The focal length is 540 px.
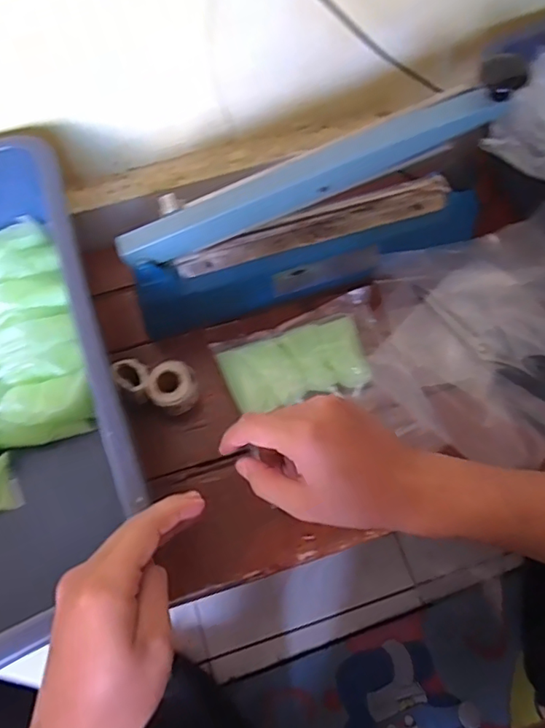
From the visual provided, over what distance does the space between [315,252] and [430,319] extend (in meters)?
0.149

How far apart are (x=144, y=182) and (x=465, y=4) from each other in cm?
43.1

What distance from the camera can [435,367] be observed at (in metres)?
0.576

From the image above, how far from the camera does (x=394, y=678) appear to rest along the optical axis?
2.263 ft

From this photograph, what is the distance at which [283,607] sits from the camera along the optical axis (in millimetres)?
729

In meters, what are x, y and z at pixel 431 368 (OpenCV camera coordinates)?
(0.172, 0.004, 0.579)

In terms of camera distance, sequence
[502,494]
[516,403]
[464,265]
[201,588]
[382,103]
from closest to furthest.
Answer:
[502,494], [201,588], [516,403], [464,265], [382,103]

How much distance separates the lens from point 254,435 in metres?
0.339

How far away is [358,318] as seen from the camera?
587 mm

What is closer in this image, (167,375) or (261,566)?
(261,566)

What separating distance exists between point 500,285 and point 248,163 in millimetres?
333

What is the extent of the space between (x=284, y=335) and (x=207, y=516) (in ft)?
0.679

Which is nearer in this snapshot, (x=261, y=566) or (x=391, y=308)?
(x=261, y=566)

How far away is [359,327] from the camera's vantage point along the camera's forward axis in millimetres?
587

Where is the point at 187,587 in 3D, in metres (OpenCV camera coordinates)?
(-0.077, 0.203, 0.489)

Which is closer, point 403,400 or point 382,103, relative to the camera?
point 403,400

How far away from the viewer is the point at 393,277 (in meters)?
0.625

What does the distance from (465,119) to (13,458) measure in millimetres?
552

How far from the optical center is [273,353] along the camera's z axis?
575 mm

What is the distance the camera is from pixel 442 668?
2.255 feet

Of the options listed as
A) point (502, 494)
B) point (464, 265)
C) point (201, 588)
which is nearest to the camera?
point (502, 494)

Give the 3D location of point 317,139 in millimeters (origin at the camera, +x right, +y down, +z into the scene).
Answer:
(59, -295, 706)

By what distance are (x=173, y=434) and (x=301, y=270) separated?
0.737 feet
